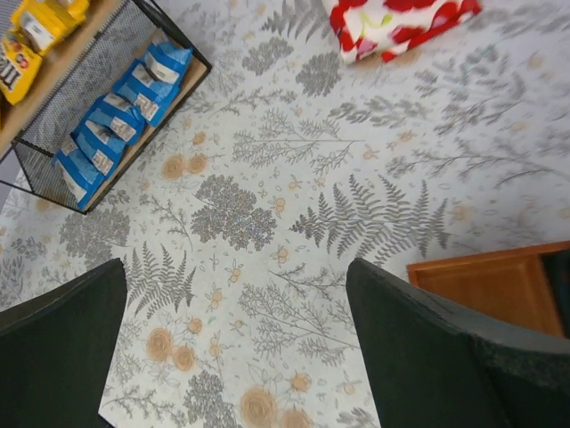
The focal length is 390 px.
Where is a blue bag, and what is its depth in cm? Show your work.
Pixel: (83, 178)
Edges: (66, 182), (90, 161)
Span in pixels = √((90 - 66)² + (182 - 161)²) = 32 px
Actual span ≈ 5.1 cm
Distance from the camera = focal length · actual span / span in pixels = 390 · 5.1 / 32 = 62.2 cm
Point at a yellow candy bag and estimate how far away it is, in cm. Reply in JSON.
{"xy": [18, 62], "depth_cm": 44.1}
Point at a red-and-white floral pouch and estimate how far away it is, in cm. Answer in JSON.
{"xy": [379, 26], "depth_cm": 40.5}
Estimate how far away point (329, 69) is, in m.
0.467
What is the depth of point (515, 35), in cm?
37.6
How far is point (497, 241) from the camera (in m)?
0.335
